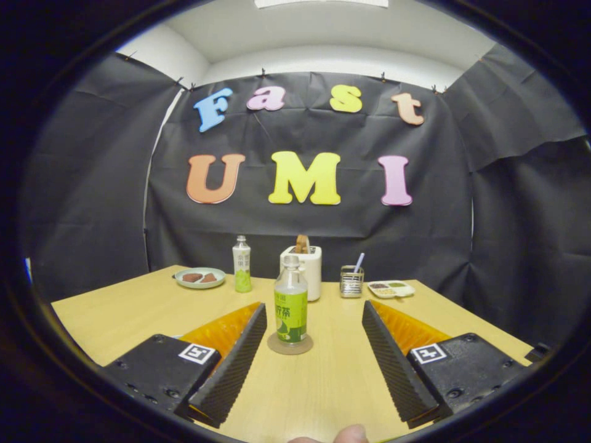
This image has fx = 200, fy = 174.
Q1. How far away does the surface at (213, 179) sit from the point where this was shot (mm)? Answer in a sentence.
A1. I'd estimate 935 mm.

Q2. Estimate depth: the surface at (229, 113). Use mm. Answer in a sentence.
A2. It's about 960 mm away.

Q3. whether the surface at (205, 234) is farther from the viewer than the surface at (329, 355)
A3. yes

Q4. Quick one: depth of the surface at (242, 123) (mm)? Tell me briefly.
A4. About 950 mm from the camera.

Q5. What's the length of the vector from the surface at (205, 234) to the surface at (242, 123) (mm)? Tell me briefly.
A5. Around 711 mm, point to point.

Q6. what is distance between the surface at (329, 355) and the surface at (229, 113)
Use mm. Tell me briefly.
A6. Just about 1310 mm.

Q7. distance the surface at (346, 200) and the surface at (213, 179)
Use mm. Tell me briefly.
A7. About 665 mm apart.

